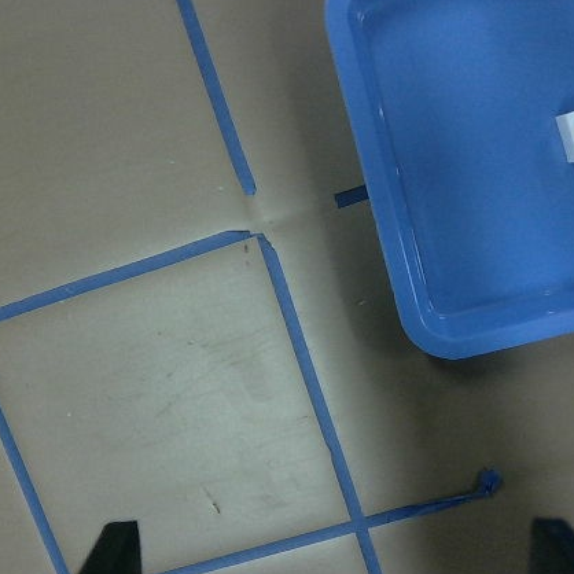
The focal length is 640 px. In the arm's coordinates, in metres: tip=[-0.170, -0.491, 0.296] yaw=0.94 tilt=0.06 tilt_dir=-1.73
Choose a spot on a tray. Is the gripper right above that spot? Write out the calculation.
Tray: pixel (492, 240)
Going straight down, the gripper lands at: (332, 317)
Gap right in the image ≈ 0.112 m
Gap up in the image ≈ 0.053 m
Image right, in the arm's axes = (cos(yaw), sin(yaw)) = (cos(0.94), sin(0.94)) = (0.590, 0.808)
Image up, in the arm's axes = (-sin(yaw), cos(yaw)) = (-0.808, 0.590)
Move = gap right × image right + gap up × image up = 0.112 × (0.590, 0.808) + 0.053 × (-0.808, 0.590) = (0.023, 0.122) m
New position = tip + move = (-0.170, -0.491) + (0.023, 0.122) = (-0.147, -0.369) m
Distance to move = √(0.023² + 0.122²) = 0.124 m
Lined up (within 0.02 m)? 0.124 ≥ 0.02, so no
